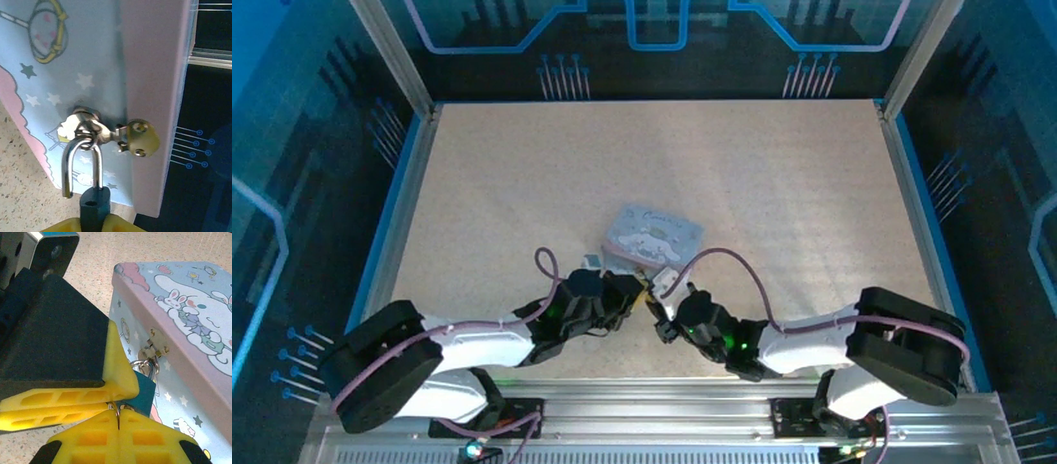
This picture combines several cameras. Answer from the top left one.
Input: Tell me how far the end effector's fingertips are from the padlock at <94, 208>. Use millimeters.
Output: ~16 mm.
